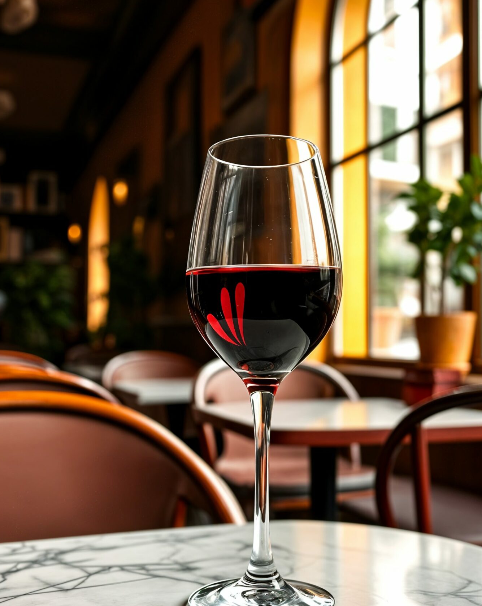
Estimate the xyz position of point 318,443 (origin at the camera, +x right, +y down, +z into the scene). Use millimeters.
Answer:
(184, 332, 1627)

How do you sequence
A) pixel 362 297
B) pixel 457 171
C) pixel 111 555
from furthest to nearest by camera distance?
pixel 362 297, pixel 457 171, pixel 111 555

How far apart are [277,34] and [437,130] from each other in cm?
176

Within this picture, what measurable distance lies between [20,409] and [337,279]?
464mm

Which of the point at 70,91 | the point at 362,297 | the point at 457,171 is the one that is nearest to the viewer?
the point at 457,171

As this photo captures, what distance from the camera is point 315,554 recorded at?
0.53 meters

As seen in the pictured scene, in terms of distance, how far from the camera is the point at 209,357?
560 cm

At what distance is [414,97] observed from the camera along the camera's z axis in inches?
138

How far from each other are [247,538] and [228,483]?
5.54ft

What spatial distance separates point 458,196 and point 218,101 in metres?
3.76

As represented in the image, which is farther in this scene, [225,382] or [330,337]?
[330,337]

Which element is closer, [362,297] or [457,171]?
[457,171]

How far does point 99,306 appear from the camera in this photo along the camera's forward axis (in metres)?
10.8

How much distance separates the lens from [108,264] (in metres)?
7.17

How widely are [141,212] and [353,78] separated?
4081 mm

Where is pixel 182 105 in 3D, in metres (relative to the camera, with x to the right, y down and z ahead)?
(-0.56, -1.89, 6.70)

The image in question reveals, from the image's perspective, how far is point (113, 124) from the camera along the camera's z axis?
9285mm

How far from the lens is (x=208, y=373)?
8.14 feet

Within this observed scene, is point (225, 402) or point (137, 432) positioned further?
point (225, 402)

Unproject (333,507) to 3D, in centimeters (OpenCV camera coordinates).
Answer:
(24, 53, 180)

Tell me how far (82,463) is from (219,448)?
2014mm

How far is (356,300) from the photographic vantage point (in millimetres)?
4162

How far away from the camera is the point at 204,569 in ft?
1.60
